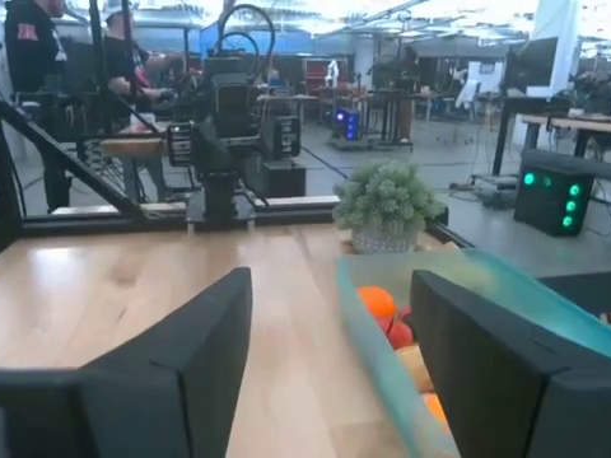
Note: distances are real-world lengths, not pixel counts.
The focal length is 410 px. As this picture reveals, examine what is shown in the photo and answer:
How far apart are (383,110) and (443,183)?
45.30 inches

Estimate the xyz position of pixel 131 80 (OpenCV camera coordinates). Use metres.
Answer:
(-0.939, -0.800, 2.174)

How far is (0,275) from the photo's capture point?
0.56 metres

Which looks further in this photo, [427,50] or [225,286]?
[427,50]

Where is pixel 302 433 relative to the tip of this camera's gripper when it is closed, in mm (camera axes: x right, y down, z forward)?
(-9, 141, 211)

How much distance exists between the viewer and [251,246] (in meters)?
0.69

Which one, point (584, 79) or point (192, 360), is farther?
point (584, 79)

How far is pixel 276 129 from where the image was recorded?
22.16 inches

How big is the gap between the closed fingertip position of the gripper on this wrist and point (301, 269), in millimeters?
495

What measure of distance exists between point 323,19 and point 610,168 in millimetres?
3219

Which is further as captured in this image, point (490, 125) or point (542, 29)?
point (490, 125)

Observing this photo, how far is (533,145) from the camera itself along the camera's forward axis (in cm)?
396.5

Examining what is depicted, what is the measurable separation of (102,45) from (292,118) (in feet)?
6.43

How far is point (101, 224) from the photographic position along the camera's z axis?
2.358 feet

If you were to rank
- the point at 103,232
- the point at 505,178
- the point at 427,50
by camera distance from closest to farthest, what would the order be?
the point at 103,232 → the point at 505,178 → the point at 427,50

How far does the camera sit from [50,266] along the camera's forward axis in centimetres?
59.3

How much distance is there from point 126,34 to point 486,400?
2.51 meters

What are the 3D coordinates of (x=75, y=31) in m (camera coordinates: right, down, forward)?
(-1.159, -0.998, 2.009)

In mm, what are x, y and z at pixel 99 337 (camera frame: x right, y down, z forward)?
(-218, 115, 428)

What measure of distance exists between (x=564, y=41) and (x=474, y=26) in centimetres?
103.2

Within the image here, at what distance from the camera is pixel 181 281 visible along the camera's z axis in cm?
55.8

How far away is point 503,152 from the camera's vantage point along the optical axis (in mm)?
4625

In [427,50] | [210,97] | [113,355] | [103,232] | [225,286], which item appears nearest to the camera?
[113,355]

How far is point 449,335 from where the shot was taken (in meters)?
0.09

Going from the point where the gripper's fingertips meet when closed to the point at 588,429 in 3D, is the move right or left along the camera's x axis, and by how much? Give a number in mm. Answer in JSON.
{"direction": "right", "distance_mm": 29}

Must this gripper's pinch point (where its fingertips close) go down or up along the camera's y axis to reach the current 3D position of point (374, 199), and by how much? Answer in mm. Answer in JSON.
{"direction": "up", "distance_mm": 58}

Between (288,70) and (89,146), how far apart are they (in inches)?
130.76
